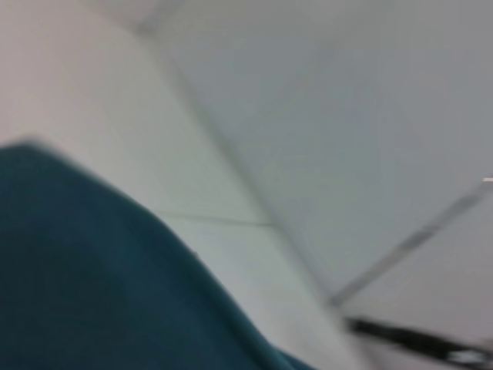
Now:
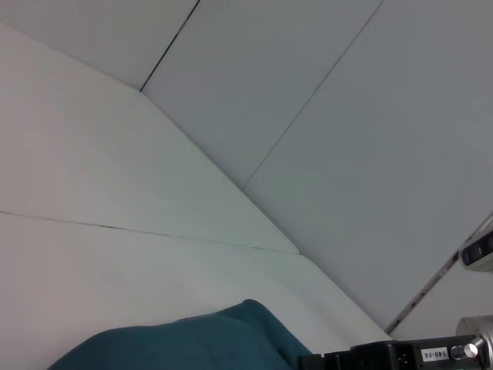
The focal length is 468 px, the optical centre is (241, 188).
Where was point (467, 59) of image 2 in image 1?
[450, 55]
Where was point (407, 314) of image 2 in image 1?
[354, 290]
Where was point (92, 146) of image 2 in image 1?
[66, 107]
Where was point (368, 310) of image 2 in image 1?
[319, 282]
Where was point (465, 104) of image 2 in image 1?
[440, 100]
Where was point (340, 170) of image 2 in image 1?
[312, 147]
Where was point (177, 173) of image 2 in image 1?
[152, 135]
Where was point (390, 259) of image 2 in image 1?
[346, 238]
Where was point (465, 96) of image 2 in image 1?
[442, 93]
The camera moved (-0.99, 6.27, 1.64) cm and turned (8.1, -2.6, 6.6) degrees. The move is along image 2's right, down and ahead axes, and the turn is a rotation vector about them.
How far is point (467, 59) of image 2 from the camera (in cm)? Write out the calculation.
In image 1: (450, 55)
Lens distortion: small
With the camera's turn undone = (450, 55) rotated by (-8.1, 2.6, -6.6) degrees = (456, 98)
Parallax in y = 98 − 59 = 39 px
Pixels from centre = 98 − 188 = -90 px
Depth = (focal length × move down − pixels from centre × move ahead) ÷ parallax = (468 × 6.27 − (-90) × 1.64) ÷ 39 = (2934.36 − (-147.6)) ÷ 39 = 3081.96 ÷ 39 = 79.0 cm
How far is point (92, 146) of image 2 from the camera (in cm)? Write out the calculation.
In image 1: (66, 107)
Lens distortion: small
With the camera's turn undone = (66, 107) rotated by (-8.1, 2.6, -6.6) degrees = (87, 193)
Parallax in y = 193 − 146 = 47 px
Pixels from centre = 193 − 188 = 5 px
Depth = (focal length × move down − pixels from centre × move ahead) ÷ parallax = (468 × 6.27 − 5 × 1.64) ÷ 47 = (2934.36 − 8.2) ÷ 47 = 2926.16 ÷ 47 = 62.3 cm
